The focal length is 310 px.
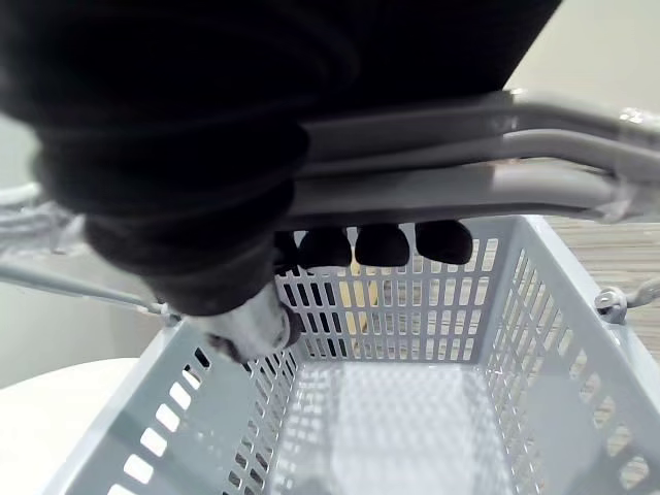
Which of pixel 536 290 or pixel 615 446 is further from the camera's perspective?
pixel 536 290

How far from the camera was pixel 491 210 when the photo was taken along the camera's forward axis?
0.240 ft

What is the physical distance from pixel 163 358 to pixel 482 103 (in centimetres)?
20.2

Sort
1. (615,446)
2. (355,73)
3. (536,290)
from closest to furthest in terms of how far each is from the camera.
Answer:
(355,73), (615,446), (536,290)

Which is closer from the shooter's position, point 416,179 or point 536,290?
point 416,179

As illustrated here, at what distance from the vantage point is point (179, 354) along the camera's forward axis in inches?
7.98

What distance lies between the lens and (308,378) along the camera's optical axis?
35.9 centimetres

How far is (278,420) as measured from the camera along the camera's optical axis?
1.058 ft

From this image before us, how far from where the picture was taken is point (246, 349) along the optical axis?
3.28 inches

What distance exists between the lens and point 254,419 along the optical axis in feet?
0.92

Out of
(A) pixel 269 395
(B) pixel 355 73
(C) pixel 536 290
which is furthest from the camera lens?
(A) pixel 269 395

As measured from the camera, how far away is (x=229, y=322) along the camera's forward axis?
2.90 inches

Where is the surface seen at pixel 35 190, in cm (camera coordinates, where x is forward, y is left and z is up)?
(7.5, 6.9, 1.7)

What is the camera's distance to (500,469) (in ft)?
0.87

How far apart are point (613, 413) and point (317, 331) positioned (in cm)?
25.4

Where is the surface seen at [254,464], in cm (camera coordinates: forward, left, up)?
(27.0, 5.8, -17.8)

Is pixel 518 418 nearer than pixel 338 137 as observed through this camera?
No

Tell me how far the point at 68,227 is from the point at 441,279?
280 mm

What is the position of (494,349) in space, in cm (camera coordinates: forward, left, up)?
(31.4, -17.5, -9.0)

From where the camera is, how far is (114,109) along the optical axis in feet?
0.14

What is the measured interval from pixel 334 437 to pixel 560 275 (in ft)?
0.82

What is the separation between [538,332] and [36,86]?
266mm

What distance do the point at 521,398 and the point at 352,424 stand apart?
158 mm
